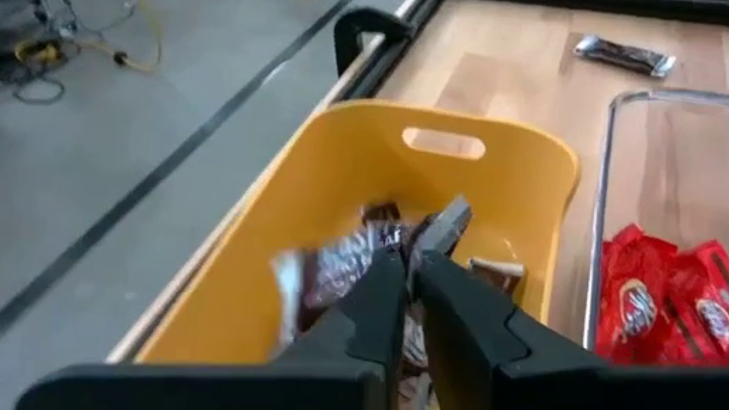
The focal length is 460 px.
1. Depth ordering question: the stray brown bar located at (625, 56) in front of the yellow bin located at (339, 164) relative to the camera?
nope
2. Depth ordering question: the spot at pixel (202, 45) in front of the spot at pixel (292, 117) relative to the camera?
nope
3. Depth ordering question: the spot at pixel (323, 91) in front of the table located at (506, 59) relative to the camera?
nope
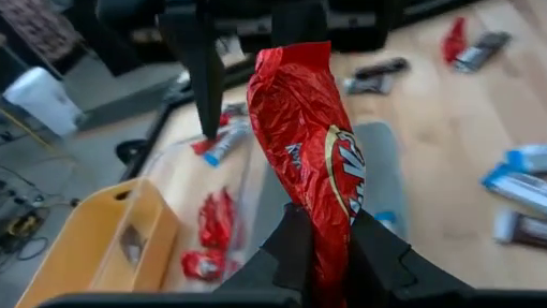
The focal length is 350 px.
4. Depth ordering question: the spot at pixel (15, 260) in front of the red candy located at (305, 145) relative to the camera?
nope
5. Depth ordering question: the spot at pixel (355, 20) in front of the spot at pixel (64, 289) relative to the camera?
yep
6. Depth ordering question: the spot at pixel (306, 233) in front of the spot at pixel (181, 179) relative to the camera?
yep
